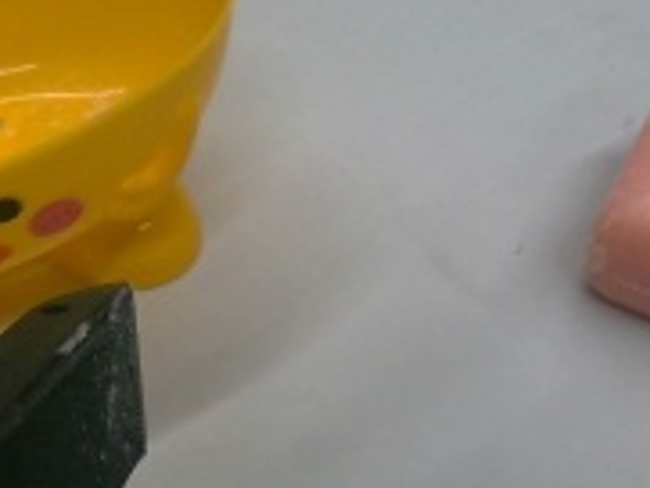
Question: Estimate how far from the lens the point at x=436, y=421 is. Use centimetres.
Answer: about 15.5 centimeters

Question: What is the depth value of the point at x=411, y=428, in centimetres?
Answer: about 15.5 centimeters

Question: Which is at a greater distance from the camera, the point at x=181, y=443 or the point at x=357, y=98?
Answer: the point at x=357, y=98

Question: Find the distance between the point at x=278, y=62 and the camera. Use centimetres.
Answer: about 22.3 centimeters

